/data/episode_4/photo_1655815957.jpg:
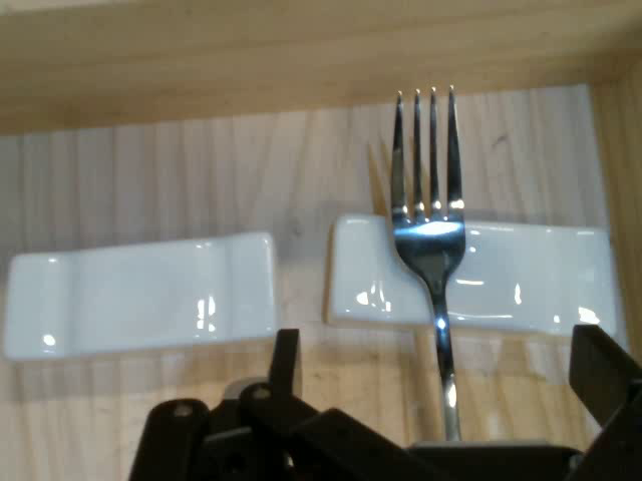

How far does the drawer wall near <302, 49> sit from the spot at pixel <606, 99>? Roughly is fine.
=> 13 centimetres
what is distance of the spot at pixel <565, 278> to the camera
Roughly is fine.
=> 23 centimetres
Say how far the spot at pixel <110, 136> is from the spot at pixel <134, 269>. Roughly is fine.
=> 6 centimetres
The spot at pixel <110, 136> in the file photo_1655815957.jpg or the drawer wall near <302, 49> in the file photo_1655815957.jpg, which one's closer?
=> The drawer wall near <302, 49> in the file photo_1655815957.jpg
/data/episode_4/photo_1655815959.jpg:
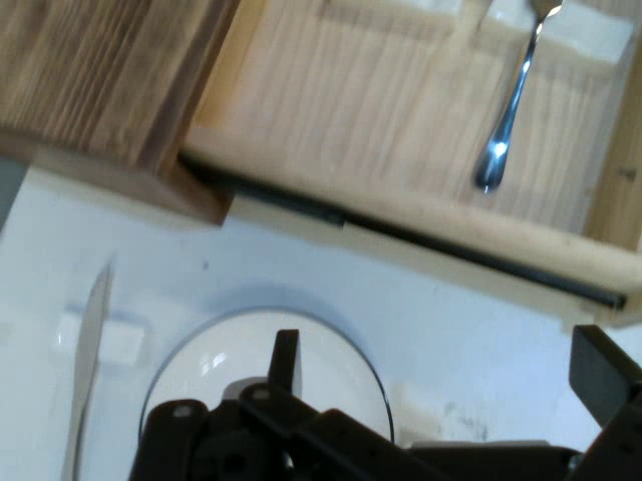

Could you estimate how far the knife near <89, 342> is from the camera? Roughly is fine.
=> 48 centimetres
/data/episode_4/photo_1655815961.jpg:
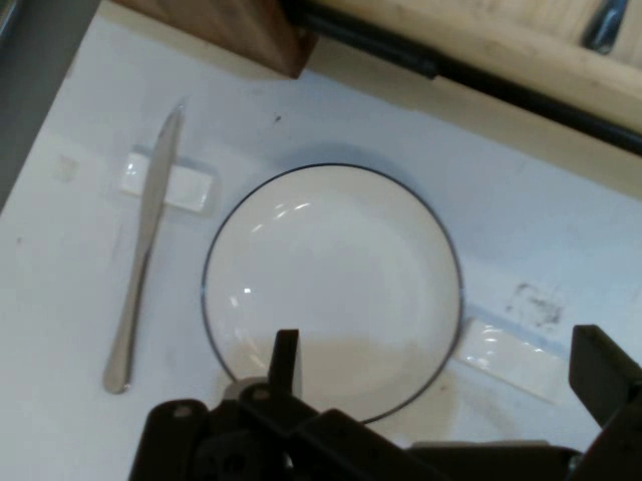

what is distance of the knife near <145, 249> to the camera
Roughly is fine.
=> 48 centimetres
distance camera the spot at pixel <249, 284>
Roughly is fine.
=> 45 centimetres
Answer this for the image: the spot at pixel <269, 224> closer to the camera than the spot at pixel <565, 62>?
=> No
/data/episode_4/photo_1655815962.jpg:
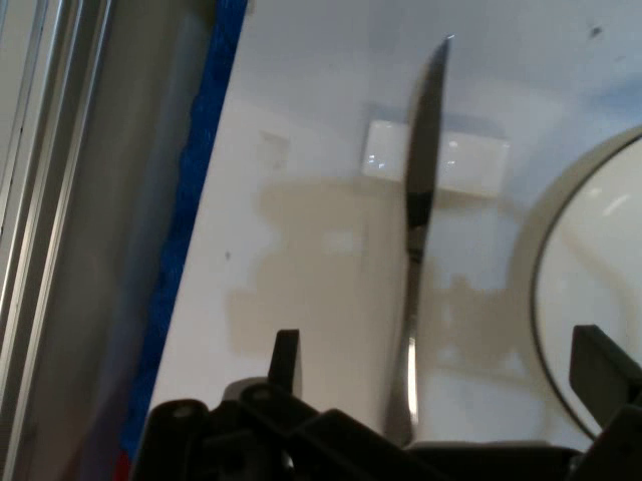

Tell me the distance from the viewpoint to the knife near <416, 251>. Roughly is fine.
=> 33 centimetres
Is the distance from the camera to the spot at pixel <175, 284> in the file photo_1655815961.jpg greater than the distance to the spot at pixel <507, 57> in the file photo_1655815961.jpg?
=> Yes
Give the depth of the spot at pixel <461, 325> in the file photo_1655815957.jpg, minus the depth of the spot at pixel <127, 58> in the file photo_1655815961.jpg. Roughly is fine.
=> -28 centimetres
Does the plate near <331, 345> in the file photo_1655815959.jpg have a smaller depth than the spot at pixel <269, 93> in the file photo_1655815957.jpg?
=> No
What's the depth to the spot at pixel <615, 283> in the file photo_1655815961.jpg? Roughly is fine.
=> 42 centimetres
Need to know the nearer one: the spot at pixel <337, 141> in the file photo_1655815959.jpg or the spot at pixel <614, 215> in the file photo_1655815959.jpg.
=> The spot at pixel <614, 215> in the file photo_1655815959.jpg
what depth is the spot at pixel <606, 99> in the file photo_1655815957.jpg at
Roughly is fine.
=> 25 centimetres
